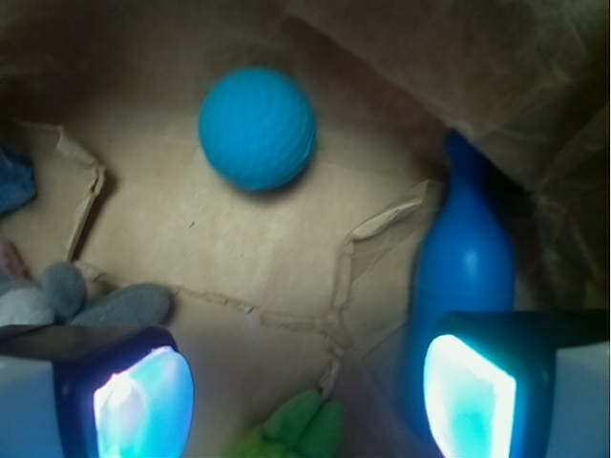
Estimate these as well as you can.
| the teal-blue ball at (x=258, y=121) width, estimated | 0.040 meters |
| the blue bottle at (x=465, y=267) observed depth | 0.103 meters |
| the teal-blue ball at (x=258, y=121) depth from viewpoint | 0.099 meters |
